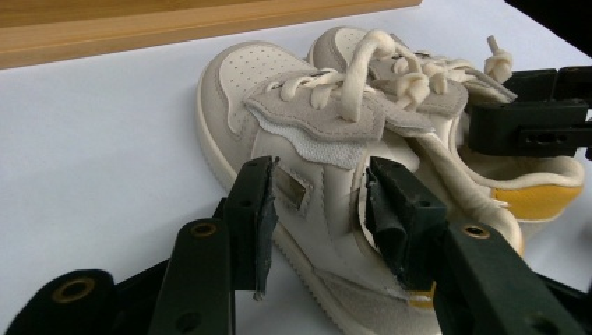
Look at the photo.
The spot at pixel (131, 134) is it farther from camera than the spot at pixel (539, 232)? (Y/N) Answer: N
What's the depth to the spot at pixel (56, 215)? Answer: In this image, the depth of the spot at pixel (56, 215) is roughly 12.3 cm.
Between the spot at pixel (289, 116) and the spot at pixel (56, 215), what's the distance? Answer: The spot at pixel (289, 116) and the spot at pixel (56, 215) are 10.4 cm apart.
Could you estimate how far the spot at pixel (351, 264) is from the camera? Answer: The spot at pixel (351, 264) is at a depth of 8.9 cm.
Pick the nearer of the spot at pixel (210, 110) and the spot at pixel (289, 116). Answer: Of the two, the spot at pixel (210, 110) and the spot at pixel (289, 116), the one nearest the camera is the spot at pixel (289, 116).
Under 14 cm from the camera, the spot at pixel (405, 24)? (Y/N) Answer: N
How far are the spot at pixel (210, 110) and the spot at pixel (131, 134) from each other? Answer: Measured point to point, the spot at pixel (210, 110) and the spot at pixel (131, 134) are 4.3 cm apart.
